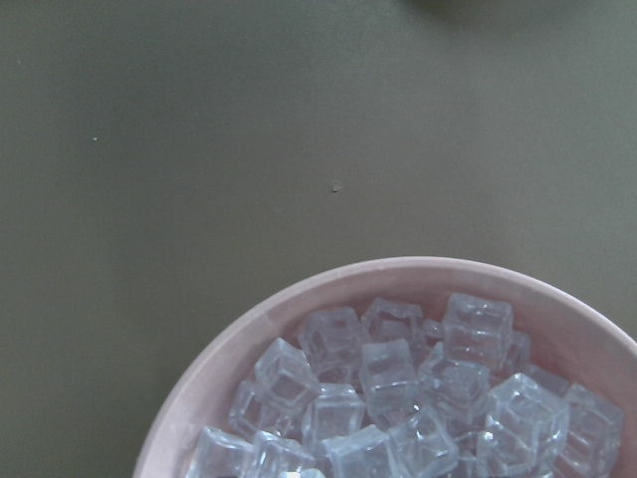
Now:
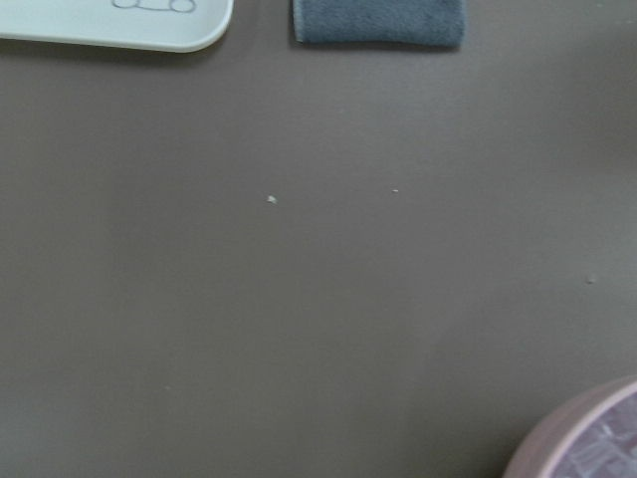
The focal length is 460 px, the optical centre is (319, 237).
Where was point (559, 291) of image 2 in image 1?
[302, 206]
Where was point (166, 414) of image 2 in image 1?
out of view
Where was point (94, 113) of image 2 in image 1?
out of view
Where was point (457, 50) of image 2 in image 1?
out of view
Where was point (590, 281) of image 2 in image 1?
[337, 187]
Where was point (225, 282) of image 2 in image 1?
out of view
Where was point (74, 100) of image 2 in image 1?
out of view
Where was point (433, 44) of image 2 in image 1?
out of view
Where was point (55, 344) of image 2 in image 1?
out of view
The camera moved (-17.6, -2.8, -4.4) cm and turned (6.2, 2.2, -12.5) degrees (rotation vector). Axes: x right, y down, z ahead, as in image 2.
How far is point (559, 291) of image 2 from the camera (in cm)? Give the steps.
In image 1: (302, 206)
Lens distortion: small
With the camera's turn undone = (302, 206) rotated by (-6.2, -2.2, 12.5) degrees = (286, 251)
Parallax in x = 286 - 559 = -273 px
Pixels from centre = 286 - 319 = -33 px
Depth = (focal length · move right - pixels from centre · move ahead) / parallax = (460 · (-17.6) - (-33) · (-4.4)) / (-273) = (-8096 - 145.2) / (-273) = -8241.2 / (-273) = 30.2 cm
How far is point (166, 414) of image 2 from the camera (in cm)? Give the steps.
In image 1: out of view, so can't triangulate
Depth ≈ 28.3 cm
